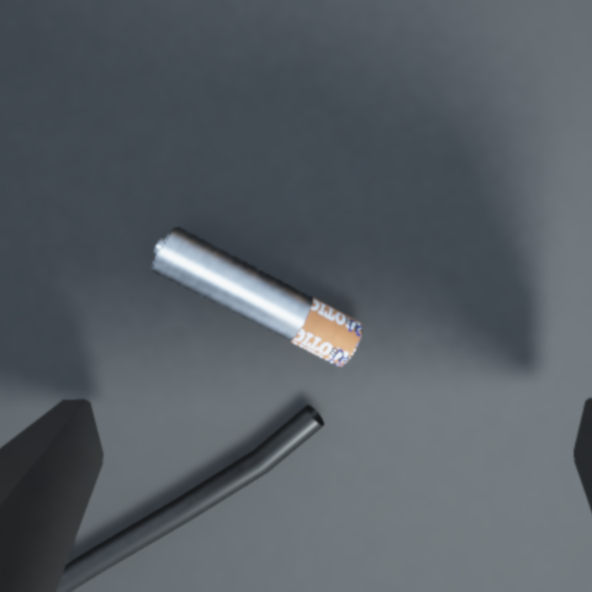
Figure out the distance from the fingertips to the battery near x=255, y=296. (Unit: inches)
1.2 in, roughly.

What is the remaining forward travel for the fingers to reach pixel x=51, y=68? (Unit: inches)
Still 1.2 in.

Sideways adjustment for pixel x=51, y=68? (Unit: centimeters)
It's 5.5 cm to the left.

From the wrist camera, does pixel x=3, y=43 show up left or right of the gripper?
Left, I think.

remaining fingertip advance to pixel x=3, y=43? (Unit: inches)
That'd be 1.2 in.

